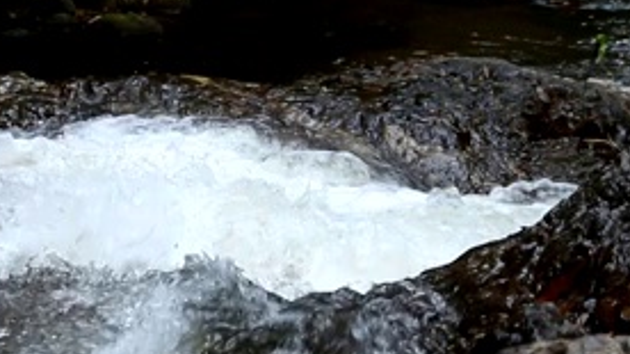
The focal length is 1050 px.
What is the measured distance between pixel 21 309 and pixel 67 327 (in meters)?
0.21

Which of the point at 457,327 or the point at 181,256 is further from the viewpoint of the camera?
the point at 181,256

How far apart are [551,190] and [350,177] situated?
0.94 m

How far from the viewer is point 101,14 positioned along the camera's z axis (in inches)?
331

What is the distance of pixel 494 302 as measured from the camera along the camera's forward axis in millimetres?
3105

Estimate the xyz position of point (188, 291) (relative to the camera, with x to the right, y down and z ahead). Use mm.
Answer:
(-425, 383, 3477)

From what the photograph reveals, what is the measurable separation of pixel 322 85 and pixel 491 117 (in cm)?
102

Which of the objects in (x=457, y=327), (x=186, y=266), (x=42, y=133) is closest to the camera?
(x=457, y=327)

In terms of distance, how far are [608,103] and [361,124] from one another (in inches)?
51.5

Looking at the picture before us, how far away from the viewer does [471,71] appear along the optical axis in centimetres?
593

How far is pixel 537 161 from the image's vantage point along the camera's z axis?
5365mm

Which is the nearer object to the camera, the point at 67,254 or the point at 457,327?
the point at 457,327

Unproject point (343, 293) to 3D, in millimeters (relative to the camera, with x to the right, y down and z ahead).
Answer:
(87, 365, 3292)

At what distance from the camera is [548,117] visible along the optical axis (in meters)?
5.63

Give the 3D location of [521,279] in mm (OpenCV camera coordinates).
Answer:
(614, 308, 3194)

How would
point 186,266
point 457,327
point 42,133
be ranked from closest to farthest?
point 457,327, point 186,266, point 42,133

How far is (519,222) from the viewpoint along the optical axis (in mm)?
4630

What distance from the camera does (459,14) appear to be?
354 inches

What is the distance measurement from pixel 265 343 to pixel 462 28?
5.84 m

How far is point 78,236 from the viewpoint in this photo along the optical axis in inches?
167

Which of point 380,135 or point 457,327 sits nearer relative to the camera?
point 457,327

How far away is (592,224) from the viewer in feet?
10.7

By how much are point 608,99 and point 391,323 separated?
3134 millimetres
